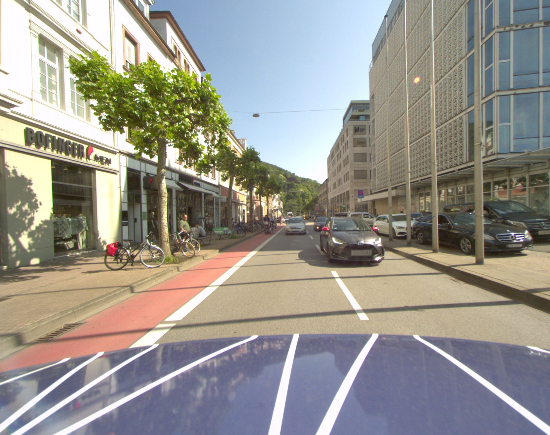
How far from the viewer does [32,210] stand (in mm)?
9089

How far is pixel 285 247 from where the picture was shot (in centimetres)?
1241

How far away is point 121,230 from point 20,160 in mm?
5242

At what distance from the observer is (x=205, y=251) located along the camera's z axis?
1180 centimetres

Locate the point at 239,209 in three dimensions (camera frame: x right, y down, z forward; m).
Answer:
(-5.65, -1.31, 40.75)

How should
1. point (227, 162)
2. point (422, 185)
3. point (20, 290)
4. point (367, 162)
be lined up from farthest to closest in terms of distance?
point (367, 162) > point (422, 185) > point (227, 162) > point (20, 290)

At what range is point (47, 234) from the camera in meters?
9.58

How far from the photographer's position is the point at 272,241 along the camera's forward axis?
15777 millimetres

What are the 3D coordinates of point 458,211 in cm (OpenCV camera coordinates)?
(796, -24, 933)

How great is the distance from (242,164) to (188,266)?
442 inches

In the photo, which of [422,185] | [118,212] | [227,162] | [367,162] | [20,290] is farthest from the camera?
[367,162]

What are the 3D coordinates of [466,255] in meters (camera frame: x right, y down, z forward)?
(6.62, 1.30, 7.43)

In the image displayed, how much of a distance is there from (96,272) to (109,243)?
5008 millimetres

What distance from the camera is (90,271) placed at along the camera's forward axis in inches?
325

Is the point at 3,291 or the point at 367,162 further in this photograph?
the point at 367,162

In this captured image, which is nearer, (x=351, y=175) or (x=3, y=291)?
(x=3, y=291)

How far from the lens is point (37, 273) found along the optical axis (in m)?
8.18

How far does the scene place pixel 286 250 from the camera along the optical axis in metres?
11.2

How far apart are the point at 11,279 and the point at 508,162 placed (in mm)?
21751

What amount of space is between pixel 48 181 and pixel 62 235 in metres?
2.30

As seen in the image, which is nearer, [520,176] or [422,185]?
[520,176]

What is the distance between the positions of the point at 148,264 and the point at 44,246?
3839 mm

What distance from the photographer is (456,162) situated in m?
18.0
